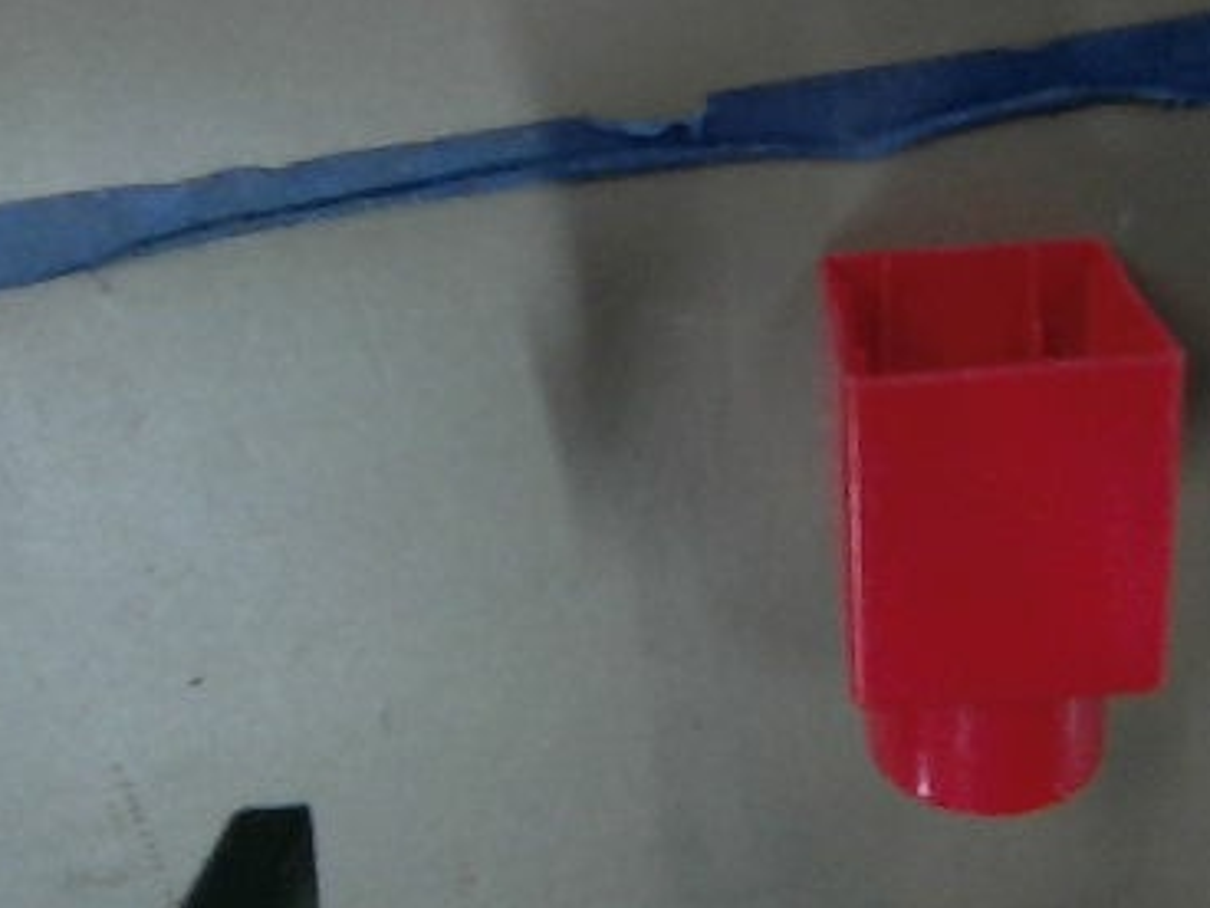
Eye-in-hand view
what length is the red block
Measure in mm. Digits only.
59
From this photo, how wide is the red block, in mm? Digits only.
31
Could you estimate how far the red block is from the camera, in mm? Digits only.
141
